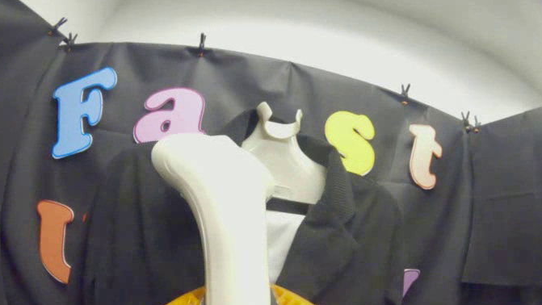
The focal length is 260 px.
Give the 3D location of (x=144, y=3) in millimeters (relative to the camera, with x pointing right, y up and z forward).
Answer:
(-675, 1021, 1115)

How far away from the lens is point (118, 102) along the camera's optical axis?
68.1 centimetres

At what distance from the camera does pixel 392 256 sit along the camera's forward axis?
0.919 feet

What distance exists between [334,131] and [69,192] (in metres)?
0.85

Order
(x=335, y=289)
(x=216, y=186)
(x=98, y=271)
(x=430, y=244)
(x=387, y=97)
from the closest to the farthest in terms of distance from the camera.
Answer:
(x=216, y=186) < (x=98, y=271) < (x=335, y=289) < (x=430, y=244) < (x=387, y=97)

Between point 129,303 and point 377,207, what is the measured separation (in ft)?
1.03

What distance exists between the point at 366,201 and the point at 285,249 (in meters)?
0.13

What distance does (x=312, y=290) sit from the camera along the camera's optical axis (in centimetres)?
22.3

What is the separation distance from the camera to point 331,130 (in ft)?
2.75

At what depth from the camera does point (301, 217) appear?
10.50 inches

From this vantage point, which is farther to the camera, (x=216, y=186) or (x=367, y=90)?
(x=367, y=90)

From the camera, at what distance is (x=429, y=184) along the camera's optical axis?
85.6 cm

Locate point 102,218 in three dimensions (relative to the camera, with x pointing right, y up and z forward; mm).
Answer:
(-183, -78, 231)

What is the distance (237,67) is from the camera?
0.87 metres

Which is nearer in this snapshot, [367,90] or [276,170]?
[276,170]

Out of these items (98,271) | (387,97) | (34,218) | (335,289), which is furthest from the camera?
(387,97)

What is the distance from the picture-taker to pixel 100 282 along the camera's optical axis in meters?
0.19

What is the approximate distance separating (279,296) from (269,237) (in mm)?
140

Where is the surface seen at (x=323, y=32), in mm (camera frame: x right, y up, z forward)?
(258, 651, 1083)

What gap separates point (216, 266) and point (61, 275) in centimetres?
78.6

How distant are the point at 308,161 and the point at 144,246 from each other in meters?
0.22

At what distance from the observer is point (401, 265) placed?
0.28m
